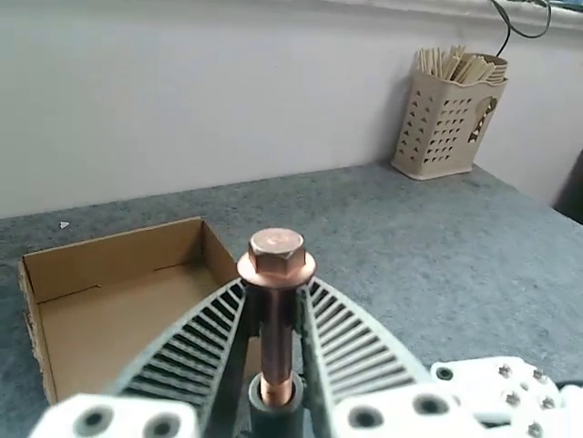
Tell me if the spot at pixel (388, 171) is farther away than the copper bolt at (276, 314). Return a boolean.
true
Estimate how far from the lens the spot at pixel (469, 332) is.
15.5 in
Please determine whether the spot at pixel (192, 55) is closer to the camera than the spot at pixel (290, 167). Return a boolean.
true
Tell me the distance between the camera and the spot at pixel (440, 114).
23.5 in
